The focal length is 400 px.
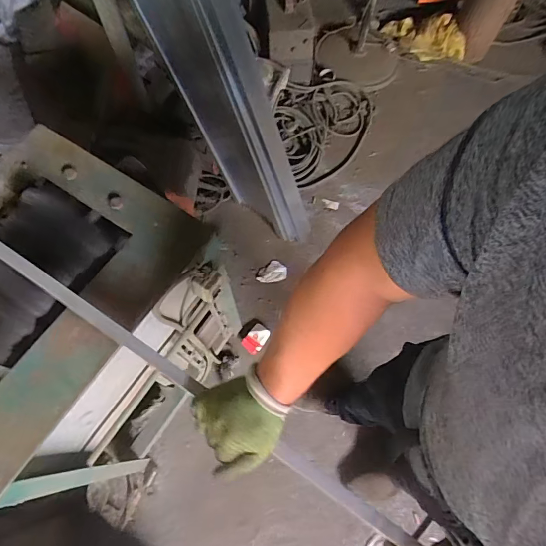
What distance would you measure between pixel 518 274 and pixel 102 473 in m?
1.007

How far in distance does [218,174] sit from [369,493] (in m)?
1.283

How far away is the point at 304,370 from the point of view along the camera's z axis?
1.668ft

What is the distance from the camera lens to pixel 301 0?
68.66 inches

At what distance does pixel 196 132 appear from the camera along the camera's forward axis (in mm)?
1472

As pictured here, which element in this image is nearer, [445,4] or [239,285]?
[239,285]

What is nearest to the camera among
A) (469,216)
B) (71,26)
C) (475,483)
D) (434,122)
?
(469,216)

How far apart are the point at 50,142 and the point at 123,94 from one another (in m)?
0.702

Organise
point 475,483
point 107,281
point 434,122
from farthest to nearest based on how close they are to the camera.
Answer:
1. point 434,122
2. point 107,281
3. point 475,483

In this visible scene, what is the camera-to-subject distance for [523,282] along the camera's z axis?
0.820ft

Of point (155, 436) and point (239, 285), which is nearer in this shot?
point (155, 436)

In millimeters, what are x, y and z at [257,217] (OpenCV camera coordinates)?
(-63, -229, 1641)

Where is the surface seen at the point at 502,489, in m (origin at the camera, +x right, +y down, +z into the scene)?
(0.193, 0.182, 0.334)

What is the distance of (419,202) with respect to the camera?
1.042 ft

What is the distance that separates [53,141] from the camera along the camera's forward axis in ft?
2.818

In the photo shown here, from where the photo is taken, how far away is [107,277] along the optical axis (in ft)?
2.523

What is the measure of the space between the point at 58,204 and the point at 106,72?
2.858ft

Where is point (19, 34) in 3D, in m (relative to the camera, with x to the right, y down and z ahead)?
(-0.970, -0.914, 1.521)

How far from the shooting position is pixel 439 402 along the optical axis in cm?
45.1

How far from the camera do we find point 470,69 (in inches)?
72.51

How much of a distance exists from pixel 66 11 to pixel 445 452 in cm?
162.9

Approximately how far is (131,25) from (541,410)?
1.616 meters

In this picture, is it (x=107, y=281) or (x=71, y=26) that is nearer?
(x=107, y=281)
